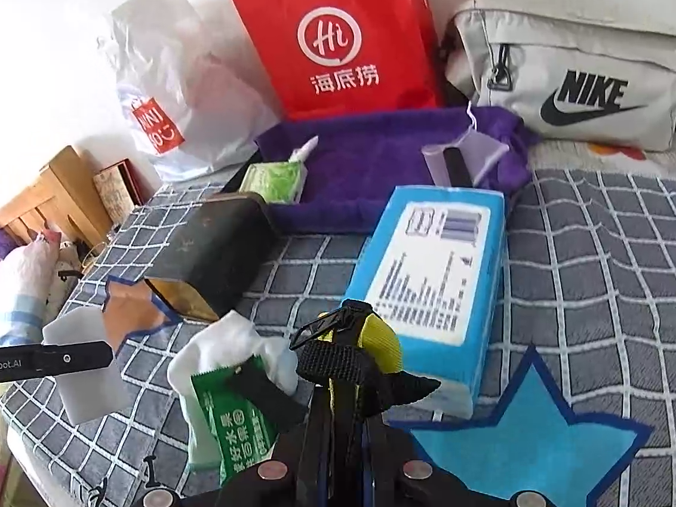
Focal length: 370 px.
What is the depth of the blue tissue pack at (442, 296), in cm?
23.2
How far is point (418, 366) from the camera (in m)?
0.19
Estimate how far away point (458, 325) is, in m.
0.20
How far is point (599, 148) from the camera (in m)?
0.34
